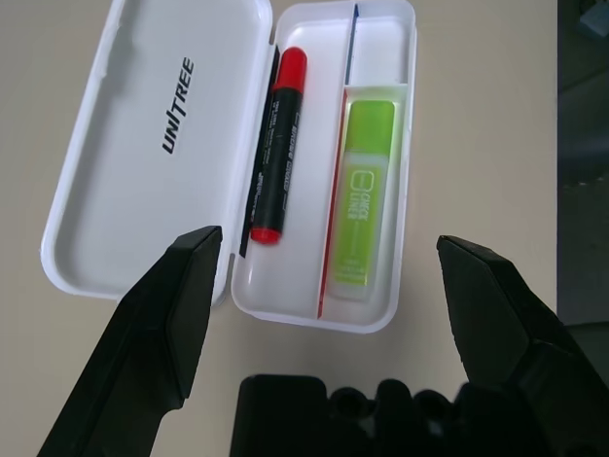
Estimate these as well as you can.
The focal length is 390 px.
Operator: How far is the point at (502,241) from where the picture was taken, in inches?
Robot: 7.5 inches
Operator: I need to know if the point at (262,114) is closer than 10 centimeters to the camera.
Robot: no
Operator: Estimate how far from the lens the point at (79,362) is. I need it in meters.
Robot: 0.229 meters
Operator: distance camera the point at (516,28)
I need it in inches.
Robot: 8.6 inches
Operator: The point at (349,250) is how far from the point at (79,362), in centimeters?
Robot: 17.8 centimeters
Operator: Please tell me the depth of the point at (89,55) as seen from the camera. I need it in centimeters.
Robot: 29.7 centimeters
